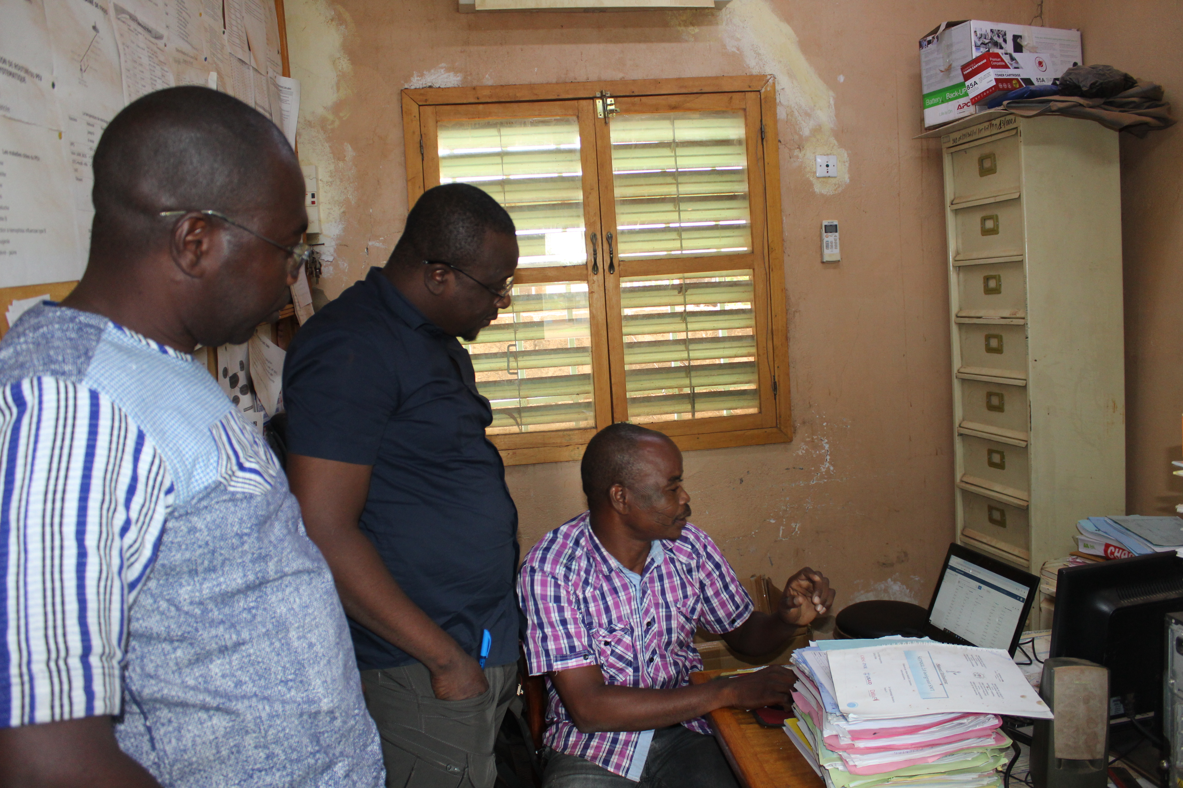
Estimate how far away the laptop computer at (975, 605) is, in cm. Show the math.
Edges: (935, 587), (1026, 618)
Actual span ≈ 21.8 cm
Span in the image = sqrt((1026 - 935)^2 + (618 - 587)^2) = 96 px
Focal length ≈ 750 px
Distance = focal length * actual span / span in the image = 750 * 21.8 / 96 = 170.3 cm
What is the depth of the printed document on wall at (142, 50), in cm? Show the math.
Edges: (134, 0), (150, 92)
Actual span ≈ 20.4 cm
Span in the image = sqrt((150 - 134)^2 + (92 - 0)^2) = 93 px
Distance = focal length * actual span / span in the image = 750 * 20.4 / 93 = 164.5 cm
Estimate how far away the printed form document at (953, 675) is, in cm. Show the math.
Edges: (832, 679), (1027, 681)
Actual span ≈ 32.8 cm
Span in the image = sqrt((1027 - 832)^2 + (681 - 679)^2) = 195 px
Distance = focal length * actual span / span in the image = 750 * 32.8 / 195 = 126.2 cm
